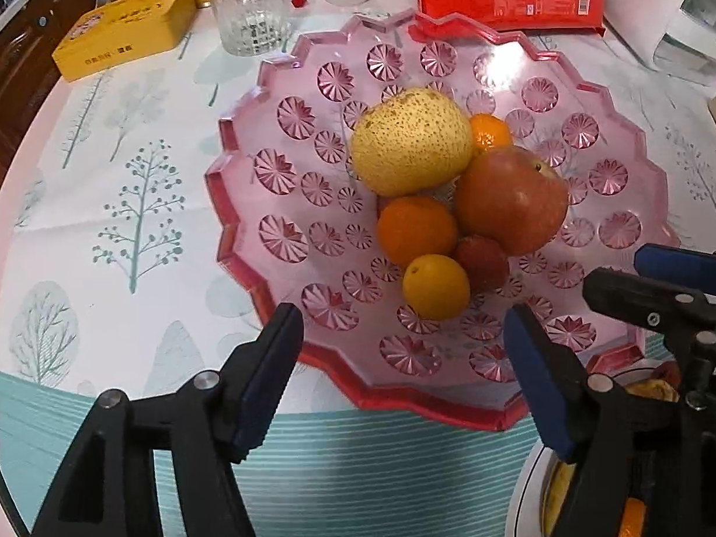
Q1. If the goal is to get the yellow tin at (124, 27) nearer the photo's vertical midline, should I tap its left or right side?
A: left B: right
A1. A: left

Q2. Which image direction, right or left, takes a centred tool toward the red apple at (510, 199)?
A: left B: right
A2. B: right

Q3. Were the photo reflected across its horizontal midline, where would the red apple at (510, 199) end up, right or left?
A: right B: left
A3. A: right

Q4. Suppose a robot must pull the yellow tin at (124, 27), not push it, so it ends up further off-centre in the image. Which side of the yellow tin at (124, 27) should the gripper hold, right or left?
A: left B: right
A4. A: left

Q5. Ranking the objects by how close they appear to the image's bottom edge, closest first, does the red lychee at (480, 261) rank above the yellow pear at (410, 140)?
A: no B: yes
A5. B: yes

